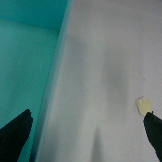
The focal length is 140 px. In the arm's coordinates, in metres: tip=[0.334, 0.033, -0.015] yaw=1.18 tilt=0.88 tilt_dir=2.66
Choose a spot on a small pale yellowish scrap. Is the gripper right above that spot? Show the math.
Small pale yellowish scrap: at (143, 105)
Spot straight below the gripper: (76, 122)
Error right in the picture ~ 0.095 m
Error up in the picture ~ 0.025 m
Picture right, in the arm's axes = (cos(yaw), sin(yaw)) = (cos(1.18), sin(1.18)) = (0.381, 0.925)
Picture up, in the arm's axes = (-sin(yaw), cos(yaw)) = (-0.925, 0.381)
Move = error right * picture right + error up * picture up = 0.095 * (0.381, 0.925) + 0.025 * (-0.925, 0.381) = (0.013, 0.097) m
Goal = tip + move = (0.334, 0.033) + (0.013, 0.097) = (0.347, 0.130) m
Length of the move = sqrt(0.013**2 + 0.097**2) = 0.098 m
Lined up (within 0.02 m)? 0.098 >= 0.02, so no
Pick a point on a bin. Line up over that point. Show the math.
Bin: at (5, 67)
Spot straight below the gripper: (76, 122)
Error right in the picture ~ -0.103 m
Error up in the picture ~ 0.073 m
Picture right, in the arm's axes = (cos(yaw), sin(yaw)) = (cos(1.18), sin(1.18)) = (0.381, 0.925)
Picture up, in the arm's axes = (-sin(yaw), cos(yaw)) = (-0.925, 0.381)
Move = error right * picture right + error up * picture up = -0.103 * (0.381, 0.925) + 0.073 * (-0.925, 0.381) = (-0.107, -0.067) m
Goal = tip + move = (0.334, 0.033) + (-0.107, -0.067) = (0.227, -0.034) m
Length of the move = sqrt((-0.107)**2 + (-0.067)**2) = 0.126 m
Lined up already (within 0.02 m)? 0.126 >= 0.02, so no
